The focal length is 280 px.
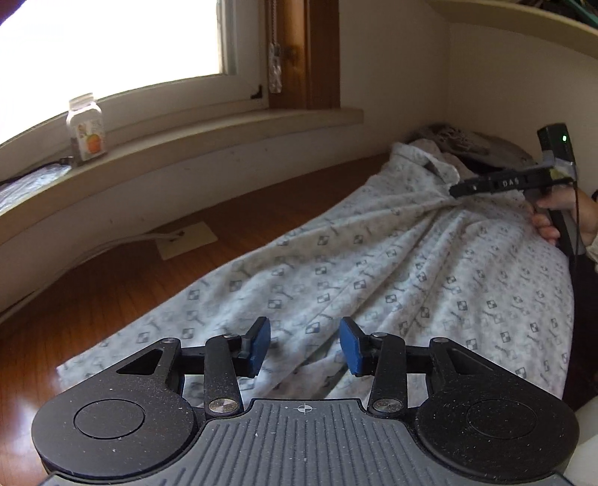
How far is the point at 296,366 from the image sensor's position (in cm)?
15.0

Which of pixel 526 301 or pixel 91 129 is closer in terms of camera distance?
pixel 526 301

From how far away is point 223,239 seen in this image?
0.309m

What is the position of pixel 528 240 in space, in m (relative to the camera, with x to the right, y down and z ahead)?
(0.285, -0.023, 0.281)

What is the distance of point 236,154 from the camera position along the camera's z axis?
37.1 centimetres

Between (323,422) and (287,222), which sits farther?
(287,222)

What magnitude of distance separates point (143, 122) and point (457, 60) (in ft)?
3.089

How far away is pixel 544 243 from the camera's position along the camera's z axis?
277 mm

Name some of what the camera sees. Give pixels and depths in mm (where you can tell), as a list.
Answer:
- pale grey garment [411,280]: 220 mm
- pale plate [187,245]: 299 mm
- window sill [224,145]
- jar [85,129]: 219 mm

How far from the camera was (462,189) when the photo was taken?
320 mm

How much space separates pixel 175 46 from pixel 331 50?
0.263 metres

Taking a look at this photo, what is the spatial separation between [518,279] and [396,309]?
0.149m

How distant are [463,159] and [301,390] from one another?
654 millimetres

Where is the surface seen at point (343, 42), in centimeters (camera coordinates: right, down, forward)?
(6.5, -39.2, 40.0)

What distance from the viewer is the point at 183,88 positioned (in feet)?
1.156

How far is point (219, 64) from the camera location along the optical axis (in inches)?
15.39

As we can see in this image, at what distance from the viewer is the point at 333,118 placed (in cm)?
41.9

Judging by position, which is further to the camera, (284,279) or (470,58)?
(470,58)
